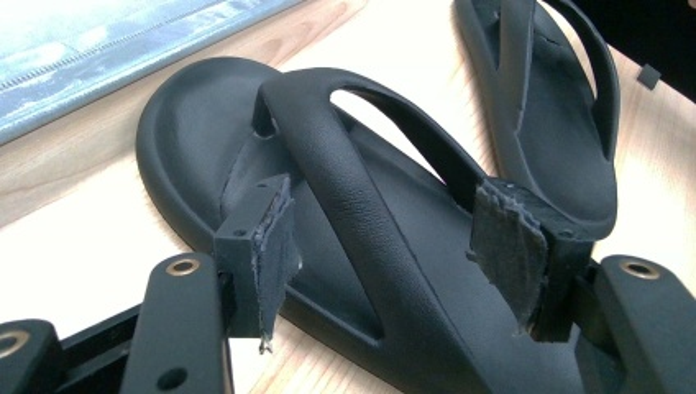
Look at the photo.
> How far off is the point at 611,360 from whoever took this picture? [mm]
63 mm
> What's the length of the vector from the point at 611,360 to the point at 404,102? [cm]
13.3 cm
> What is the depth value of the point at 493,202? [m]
0.095 m
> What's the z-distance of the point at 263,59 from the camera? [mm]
243 mm
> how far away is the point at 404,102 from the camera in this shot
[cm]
17.1 cm
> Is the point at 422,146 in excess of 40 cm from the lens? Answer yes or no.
No
